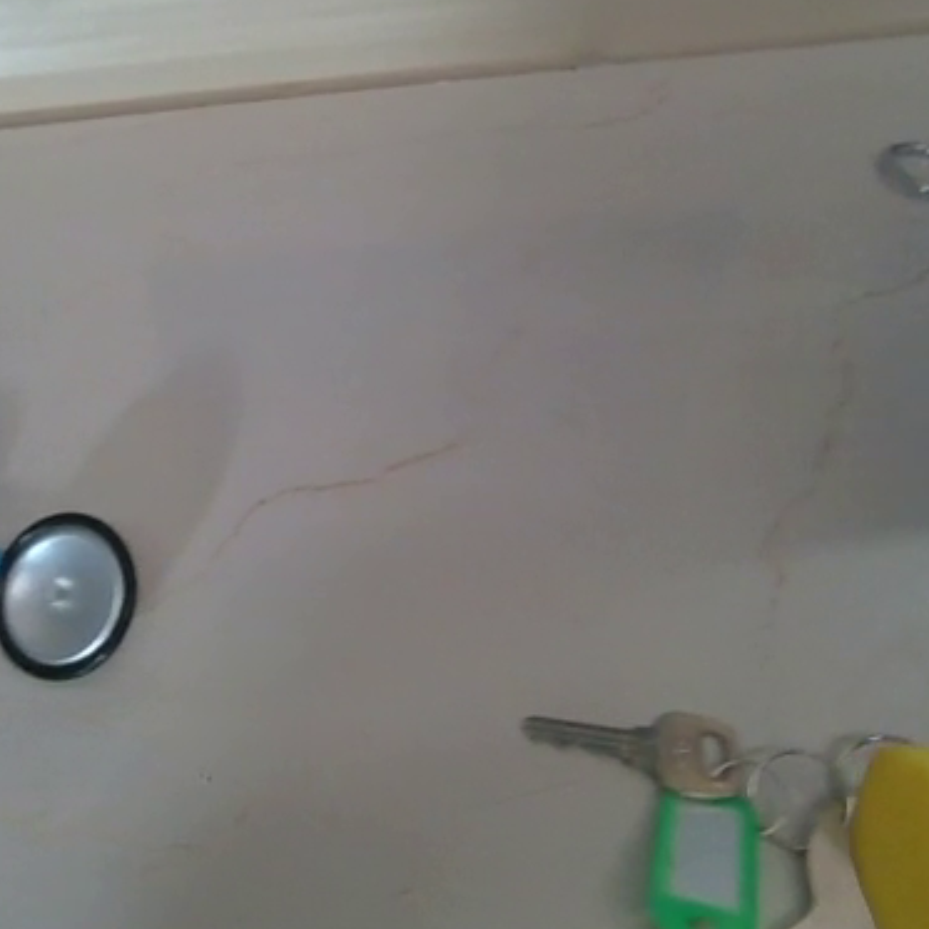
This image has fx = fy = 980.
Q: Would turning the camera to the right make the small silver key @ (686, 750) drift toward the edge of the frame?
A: no
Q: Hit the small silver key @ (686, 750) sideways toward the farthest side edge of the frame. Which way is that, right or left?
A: left
